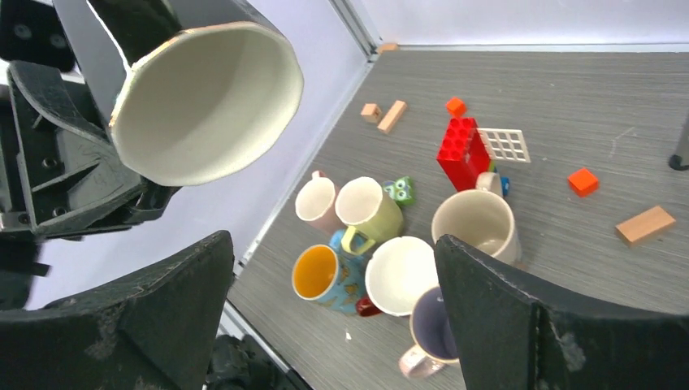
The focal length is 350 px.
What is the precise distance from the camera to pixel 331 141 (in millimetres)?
831

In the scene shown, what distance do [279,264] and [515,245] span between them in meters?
0.480

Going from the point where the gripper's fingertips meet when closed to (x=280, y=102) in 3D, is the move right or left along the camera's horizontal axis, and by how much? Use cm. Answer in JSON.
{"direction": "left", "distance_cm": 2.6}

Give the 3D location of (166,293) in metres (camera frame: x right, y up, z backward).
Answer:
(-0.046, -0.025, -0.092)

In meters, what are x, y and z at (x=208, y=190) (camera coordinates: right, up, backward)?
(-0.292, 0.020, -0.778)

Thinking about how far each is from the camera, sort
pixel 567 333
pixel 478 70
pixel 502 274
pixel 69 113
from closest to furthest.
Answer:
pixel 567 333 → pixel 502 274 → pixel 69 113 → pixel 478 70

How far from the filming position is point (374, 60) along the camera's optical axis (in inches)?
36.21

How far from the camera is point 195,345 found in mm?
109

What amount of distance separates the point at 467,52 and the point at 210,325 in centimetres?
76.5

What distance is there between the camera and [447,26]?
74.1cm

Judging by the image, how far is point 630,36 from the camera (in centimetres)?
55.0

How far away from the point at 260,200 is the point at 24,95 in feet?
2.285

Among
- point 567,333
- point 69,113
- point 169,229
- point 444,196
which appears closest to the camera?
point 567,333

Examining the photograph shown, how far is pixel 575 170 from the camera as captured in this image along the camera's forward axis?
1.652 feet

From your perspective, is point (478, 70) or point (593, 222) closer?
point (593, 222)

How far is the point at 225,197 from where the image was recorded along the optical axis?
0.813 m

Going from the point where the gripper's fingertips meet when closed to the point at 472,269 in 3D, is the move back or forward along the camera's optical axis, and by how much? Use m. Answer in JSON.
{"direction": "back", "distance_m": 0.041}

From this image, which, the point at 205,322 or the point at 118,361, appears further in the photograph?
the point at 205,322

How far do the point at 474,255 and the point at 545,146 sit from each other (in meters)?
0.522

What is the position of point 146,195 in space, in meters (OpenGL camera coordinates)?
(-0.104, 0.002, -0.187)

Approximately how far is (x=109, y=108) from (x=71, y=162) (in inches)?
4.16

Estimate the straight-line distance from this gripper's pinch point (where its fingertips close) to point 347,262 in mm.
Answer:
395

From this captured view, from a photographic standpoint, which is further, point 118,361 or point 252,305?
point 252,305

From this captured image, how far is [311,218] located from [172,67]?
0.480m

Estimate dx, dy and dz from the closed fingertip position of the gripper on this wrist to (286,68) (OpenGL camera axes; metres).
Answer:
(-0.021, 0.076, -0.005)

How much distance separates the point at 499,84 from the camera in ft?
2.121

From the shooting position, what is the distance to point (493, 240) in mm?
505
